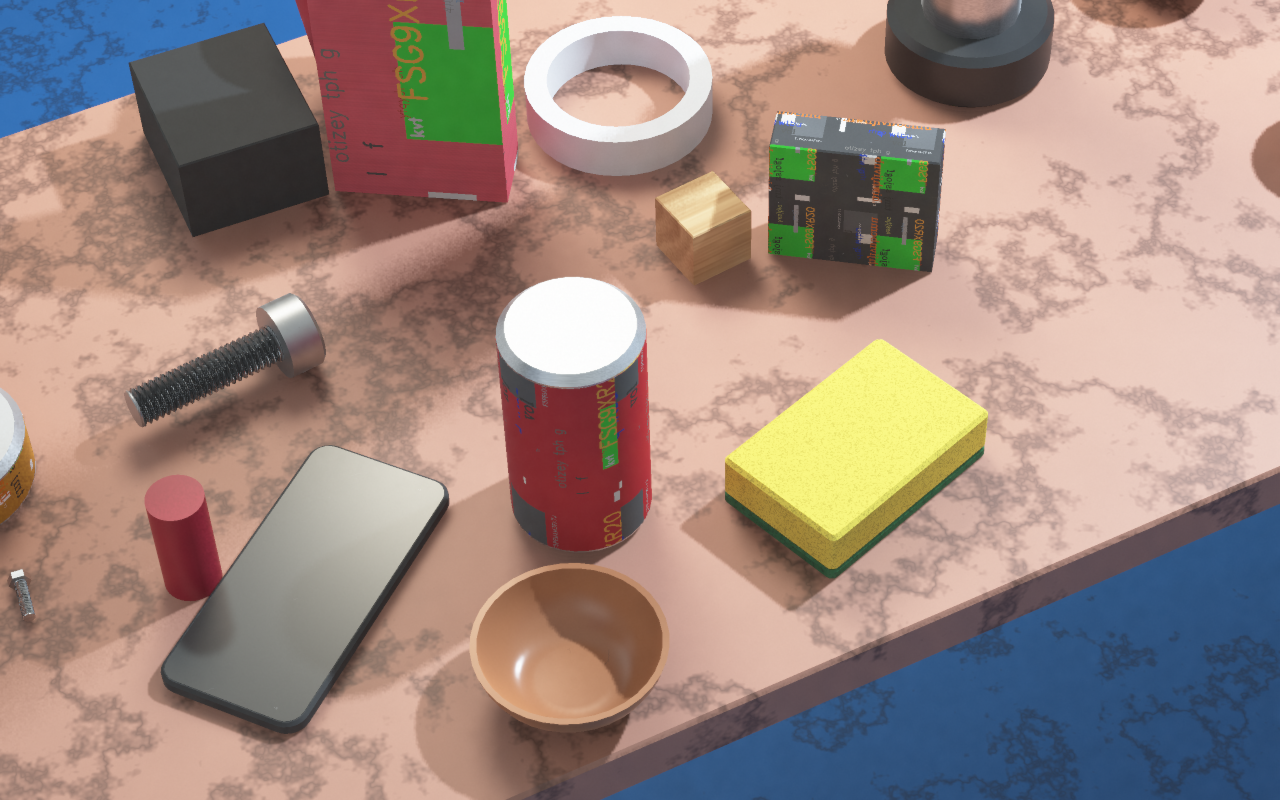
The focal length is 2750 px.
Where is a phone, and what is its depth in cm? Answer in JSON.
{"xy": [305, 589], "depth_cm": 125.3}
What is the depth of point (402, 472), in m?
1.298
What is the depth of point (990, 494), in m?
1.291
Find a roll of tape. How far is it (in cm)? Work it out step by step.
Position in the image: (623, 141)
Opposite edges: (526, 99), (711, 92)
Size in the image = √((711 − 526)² + (99 − 92)²) = 185 px
Real size ≈ 9.7 cm
Distance from the camera = focal length × real size / size in the image = 2750 × 9.7 / 185 = 144.2 cm
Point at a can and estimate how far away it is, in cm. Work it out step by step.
Position in the image: (576, 413)
Opposite edges: (503, 417), (648, 412)
Size in the image = √((648 − 503)² + (417 − 412)²) = 145 px
Real size ≈ 6.4 cm
Distance from the camera = focal length × real size / size in the image = 2750 × 6.4 / 145 = 121.4 cm
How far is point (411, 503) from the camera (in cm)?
128.5
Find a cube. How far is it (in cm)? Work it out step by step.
Position in the image: (703, 228)
Opposite edges: (683, 185), (724, 270)
Size in the image = √((724 − 683)² + (270 − 185)²) = 94 px
Real size ≈ 4.7 cm
Distance from the camera = focal length × real size / size in the image = 2750 × 4.7 / 94 = 137.5 cm
